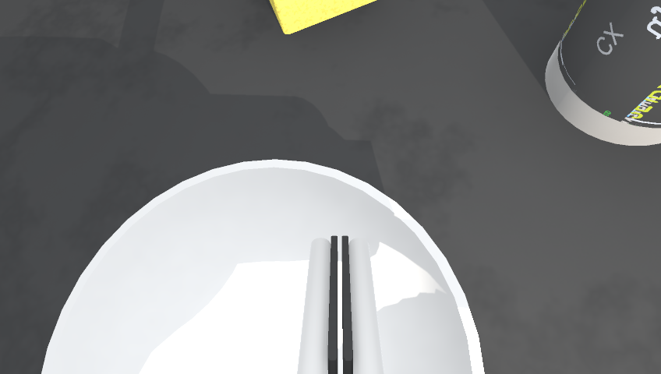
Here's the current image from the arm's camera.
Determine whether the point at <102, 255> is located at a distance greater than 90 mm from the camera. yep
Distance from camera to the bowl at <248, 279>: does it exceed 80 mm? yep
how far away is the point at <238, 2> from the camera in this shot
I need it in millimeters. about 230 mm
How far is the bowl at <248, 279> from the point at <617, 306> (millimeters)? about 143 mm
